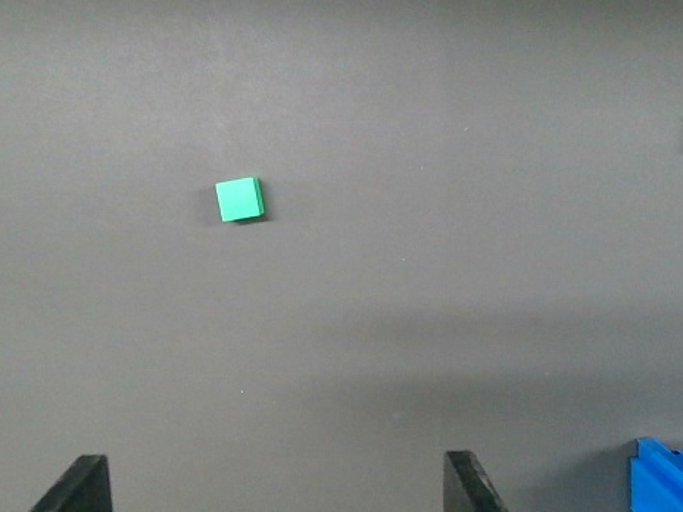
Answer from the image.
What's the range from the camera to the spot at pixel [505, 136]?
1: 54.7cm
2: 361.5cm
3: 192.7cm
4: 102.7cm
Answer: 1
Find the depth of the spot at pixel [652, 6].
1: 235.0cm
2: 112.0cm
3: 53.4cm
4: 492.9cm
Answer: 3
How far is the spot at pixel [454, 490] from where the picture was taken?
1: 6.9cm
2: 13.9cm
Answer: 2
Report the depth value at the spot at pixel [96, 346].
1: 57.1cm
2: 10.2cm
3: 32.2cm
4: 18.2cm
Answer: 1
